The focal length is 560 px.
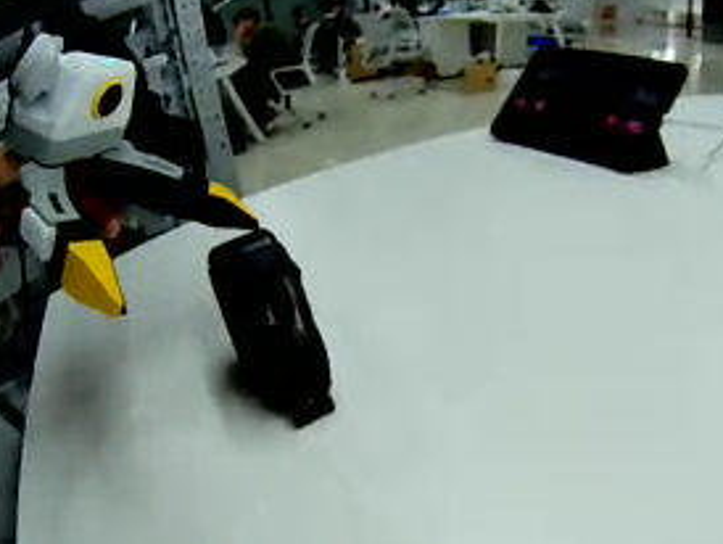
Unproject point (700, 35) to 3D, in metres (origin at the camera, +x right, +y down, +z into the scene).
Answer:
(3.140, -2.616, 4.559)

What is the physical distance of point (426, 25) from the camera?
4.32 metres

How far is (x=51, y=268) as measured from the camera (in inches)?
11.58

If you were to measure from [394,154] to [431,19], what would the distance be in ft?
13.36

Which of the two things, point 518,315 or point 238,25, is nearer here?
point 518,315

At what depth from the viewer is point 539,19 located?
13.523 feet

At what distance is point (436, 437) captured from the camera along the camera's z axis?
0.858ft

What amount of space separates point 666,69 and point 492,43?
4097 millimetres

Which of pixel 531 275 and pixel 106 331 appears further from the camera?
pixel 106 331

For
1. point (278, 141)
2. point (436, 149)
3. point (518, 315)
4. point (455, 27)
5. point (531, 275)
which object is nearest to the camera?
point (518, 315)

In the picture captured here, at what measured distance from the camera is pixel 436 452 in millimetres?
253

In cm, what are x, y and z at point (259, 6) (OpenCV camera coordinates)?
(-111.7, -266.2, 509.5)

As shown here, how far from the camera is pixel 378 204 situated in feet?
1.76

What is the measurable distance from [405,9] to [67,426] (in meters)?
5.13

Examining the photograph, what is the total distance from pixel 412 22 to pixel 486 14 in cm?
68.3

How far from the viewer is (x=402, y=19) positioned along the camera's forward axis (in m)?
4.48

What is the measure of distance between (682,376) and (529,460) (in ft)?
0.34

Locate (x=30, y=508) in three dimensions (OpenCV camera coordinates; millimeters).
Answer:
(-218, 127, 287)

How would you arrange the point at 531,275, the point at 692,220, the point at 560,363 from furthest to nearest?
the point at 692,220
the point at 531,275
the point at 560,363

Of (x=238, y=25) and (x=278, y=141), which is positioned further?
(x=238, y=25)

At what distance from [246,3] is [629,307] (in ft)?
18.45

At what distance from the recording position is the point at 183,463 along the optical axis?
0.29 metres

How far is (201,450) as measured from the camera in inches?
11.54
